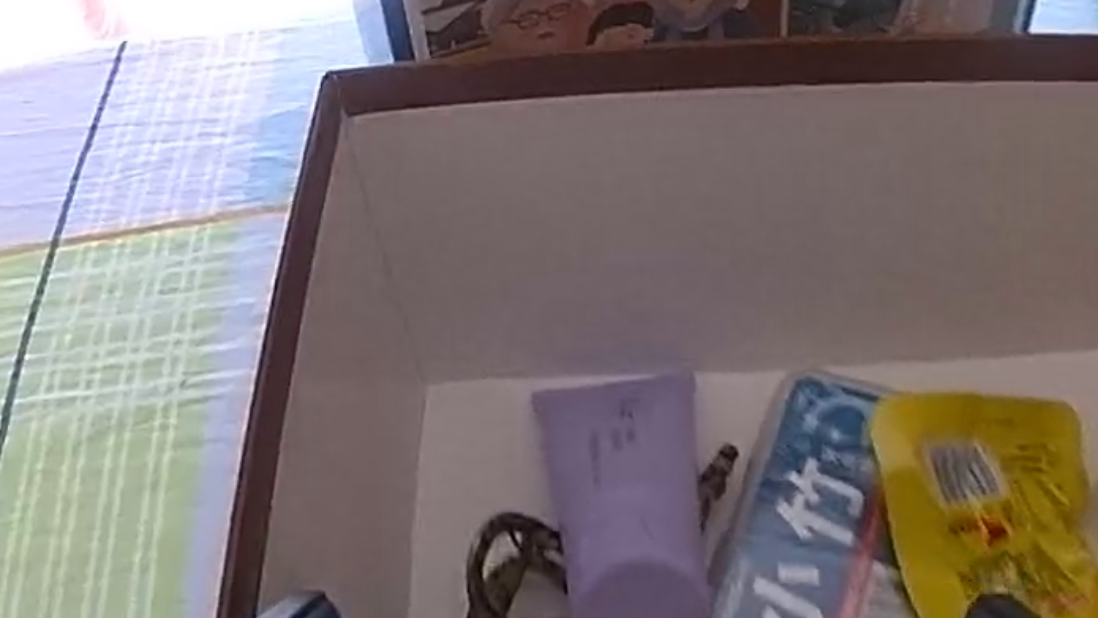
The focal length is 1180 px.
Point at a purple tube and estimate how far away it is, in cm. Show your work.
Pixel: (621, 440)
Edges: (560, 531), (697, 513)
Apparent size = sqrt((697 - 560)^2 + (531 - 513)^2) = 138 px
Real size ≈ 3.1 cm
Depth = focal length * real size / apparent size = 1180 * 3.1 / 138 = 26.5 cm
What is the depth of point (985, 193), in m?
0.282
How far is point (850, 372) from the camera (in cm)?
33.5
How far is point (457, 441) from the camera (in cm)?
32.7
